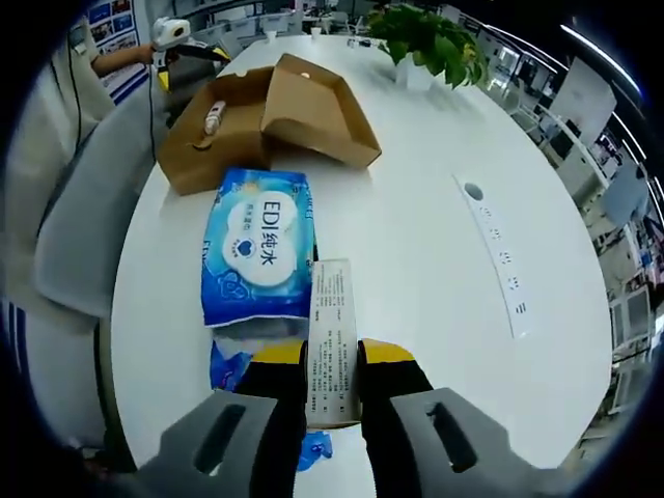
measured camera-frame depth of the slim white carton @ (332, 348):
4.3 in
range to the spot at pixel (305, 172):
12.0 in
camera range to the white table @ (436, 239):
10.5 in
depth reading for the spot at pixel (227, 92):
14.4 in
